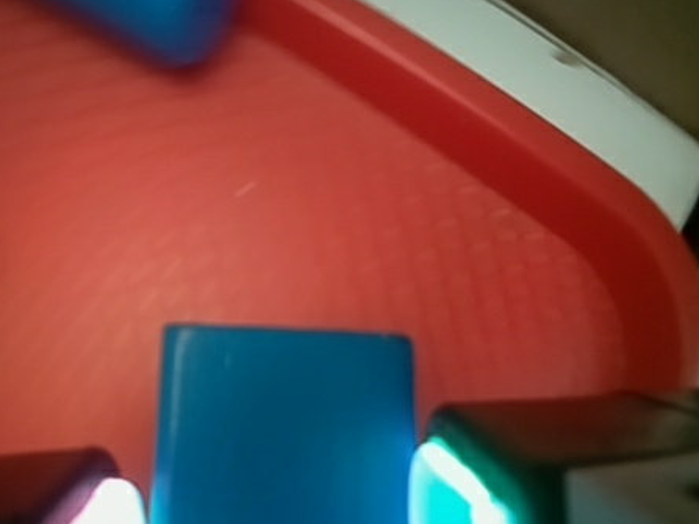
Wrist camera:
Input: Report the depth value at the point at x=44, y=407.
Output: about 12.8 cm
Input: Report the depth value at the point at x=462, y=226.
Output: about 15.6 cm
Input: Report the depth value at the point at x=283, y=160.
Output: about 15.0 cm
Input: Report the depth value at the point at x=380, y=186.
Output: about 15.4 cm
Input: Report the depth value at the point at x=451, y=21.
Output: about 17.0 cm
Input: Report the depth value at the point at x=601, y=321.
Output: about 15.9 cm
